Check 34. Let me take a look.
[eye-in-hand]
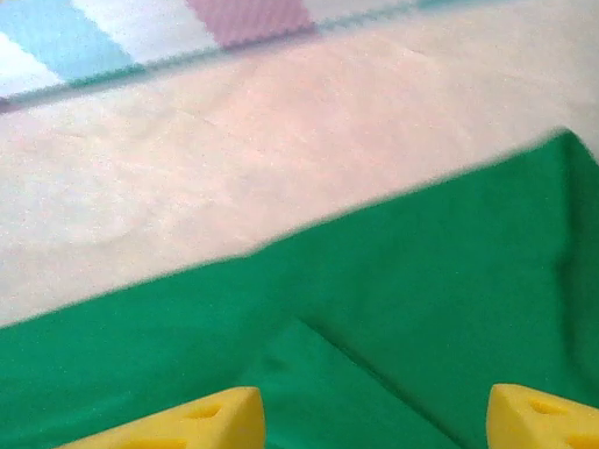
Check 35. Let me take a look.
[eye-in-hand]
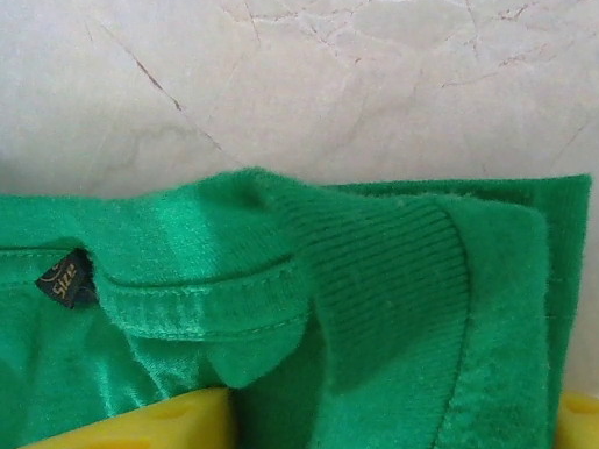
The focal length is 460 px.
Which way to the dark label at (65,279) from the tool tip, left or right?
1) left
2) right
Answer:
1
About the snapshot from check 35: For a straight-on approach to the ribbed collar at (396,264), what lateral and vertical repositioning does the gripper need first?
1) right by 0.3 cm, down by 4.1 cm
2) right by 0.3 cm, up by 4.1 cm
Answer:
2
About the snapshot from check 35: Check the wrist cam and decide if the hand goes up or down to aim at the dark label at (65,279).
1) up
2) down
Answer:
1
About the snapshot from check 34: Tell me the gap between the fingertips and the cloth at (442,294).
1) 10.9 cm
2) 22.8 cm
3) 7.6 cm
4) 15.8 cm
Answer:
4
